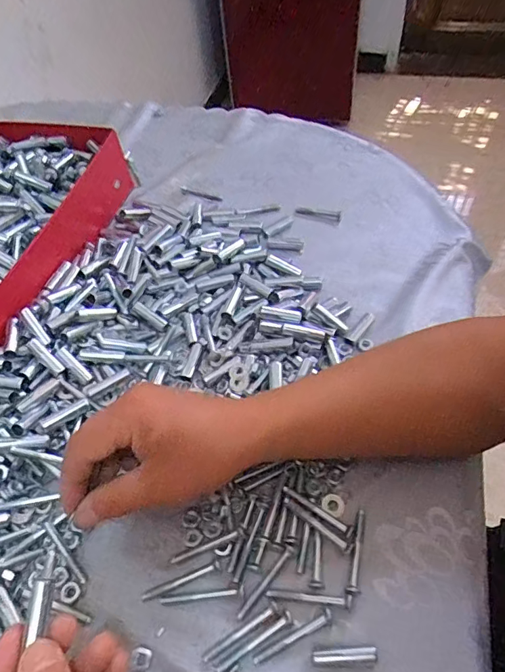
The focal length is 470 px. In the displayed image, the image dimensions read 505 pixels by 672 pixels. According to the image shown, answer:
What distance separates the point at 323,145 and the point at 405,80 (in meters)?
2.13

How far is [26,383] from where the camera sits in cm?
40.2

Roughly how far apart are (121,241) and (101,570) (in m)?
0.33

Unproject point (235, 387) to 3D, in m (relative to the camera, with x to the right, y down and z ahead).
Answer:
(-0.014, 0.045, 0.403)

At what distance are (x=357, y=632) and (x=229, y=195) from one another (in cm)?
47.4

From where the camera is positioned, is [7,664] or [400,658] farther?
[400,658]

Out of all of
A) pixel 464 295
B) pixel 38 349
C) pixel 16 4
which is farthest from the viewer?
pixel 16 4

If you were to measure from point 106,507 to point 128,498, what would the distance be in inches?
0.60

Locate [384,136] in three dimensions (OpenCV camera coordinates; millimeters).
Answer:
(565, -856, 2012)

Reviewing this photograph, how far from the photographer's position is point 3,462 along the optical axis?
0.37 m

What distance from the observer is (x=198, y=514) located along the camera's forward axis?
0.35 meters

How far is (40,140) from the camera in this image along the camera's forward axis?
0.56 metres

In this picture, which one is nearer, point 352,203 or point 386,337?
point 386,337

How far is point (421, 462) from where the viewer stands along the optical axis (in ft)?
1.19

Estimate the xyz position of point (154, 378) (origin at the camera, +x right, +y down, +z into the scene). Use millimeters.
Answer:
(-89, 38, 425)

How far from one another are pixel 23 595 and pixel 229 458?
176 mm

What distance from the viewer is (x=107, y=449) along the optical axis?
291 mm

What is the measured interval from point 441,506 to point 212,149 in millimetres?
536

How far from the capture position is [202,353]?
43.7 cm

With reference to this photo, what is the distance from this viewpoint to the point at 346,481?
35.9 centimetres

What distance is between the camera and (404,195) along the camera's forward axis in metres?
0.57

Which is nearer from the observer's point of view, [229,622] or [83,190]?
[229,622]

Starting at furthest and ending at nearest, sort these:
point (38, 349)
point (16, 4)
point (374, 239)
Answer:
point (16, 4) → point (374, 239) → point (38, 349)
